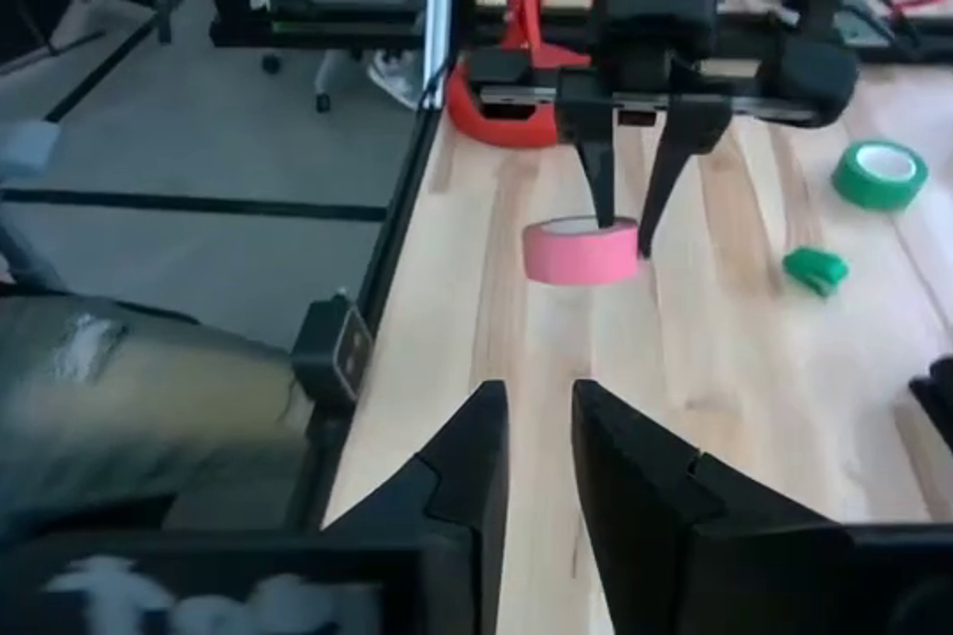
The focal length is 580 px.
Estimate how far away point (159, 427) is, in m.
0.59
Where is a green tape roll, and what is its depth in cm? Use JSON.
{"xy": [881, 168], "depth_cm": 44.1}
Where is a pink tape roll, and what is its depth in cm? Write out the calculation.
Position in the image: (576, 253)
Opposite edges: (523, 251), (636, 251)
Size in the image = 636 − 523 = 113 px
Physical size ≈ 5.5 cm
Depth = focal length × physical size / size in the image = 580 × 5.5 / 113 = 28.2 cm
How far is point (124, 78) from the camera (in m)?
2.28
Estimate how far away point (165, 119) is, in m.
2.08
